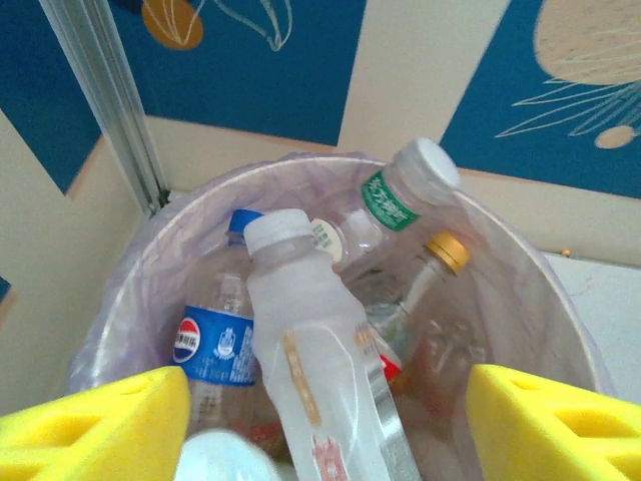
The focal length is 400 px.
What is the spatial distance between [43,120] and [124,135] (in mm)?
131

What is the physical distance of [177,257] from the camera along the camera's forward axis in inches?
9.50

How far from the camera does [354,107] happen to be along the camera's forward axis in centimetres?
45.6

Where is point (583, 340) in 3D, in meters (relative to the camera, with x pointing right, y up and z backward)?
(0.146, -0.056, -0.217)

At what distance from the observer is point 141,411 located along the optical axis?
7.3 centimetres

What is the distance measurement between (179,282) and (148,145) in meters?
0.353

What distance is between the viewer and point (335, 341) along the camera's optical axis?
0.640 feet

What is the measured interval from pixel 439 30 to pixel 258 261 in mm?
296

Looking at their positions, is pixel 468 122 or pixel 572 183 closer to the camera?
pixel 468 122

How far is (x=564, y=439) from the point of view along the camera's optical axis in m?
0.059

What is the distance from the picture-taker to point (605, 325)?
0.562 metres

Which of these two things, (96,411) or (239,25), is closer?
(96,411)

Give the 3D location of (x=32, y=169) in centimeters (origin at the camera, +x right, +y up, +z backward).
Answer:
(-27.0, 6.6, -36.5)

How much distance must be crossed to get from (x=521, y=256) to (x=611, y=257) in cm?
51.7

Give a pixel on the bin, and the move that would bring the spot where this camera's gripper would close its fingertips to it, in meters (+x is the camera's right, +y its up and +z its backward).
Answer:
[546,276], offset (0.135, 0.013, -0.144)

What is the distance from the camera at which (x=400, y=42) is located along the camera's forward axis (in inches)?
15.14

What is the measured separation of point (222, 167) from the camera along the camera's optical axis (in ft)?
1.856

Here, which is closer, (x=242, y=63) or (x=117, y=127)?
(x=242, y=63)
